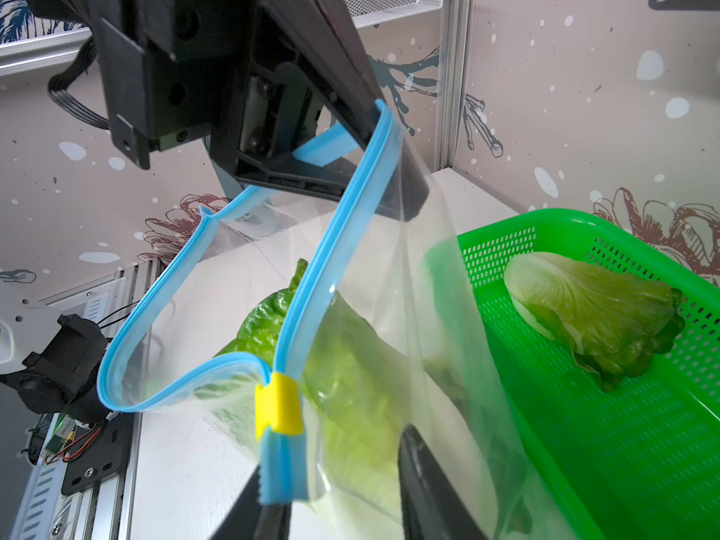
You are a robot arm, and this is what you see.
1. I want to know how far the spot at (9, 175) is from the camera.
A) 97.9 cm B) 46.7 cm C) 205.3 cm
B
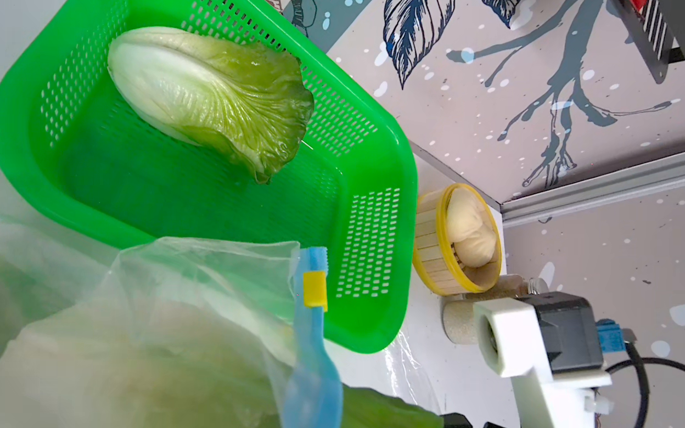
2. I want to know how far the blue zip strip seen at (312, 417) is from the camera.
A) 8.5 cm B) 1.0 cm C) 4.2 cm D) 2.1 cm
A
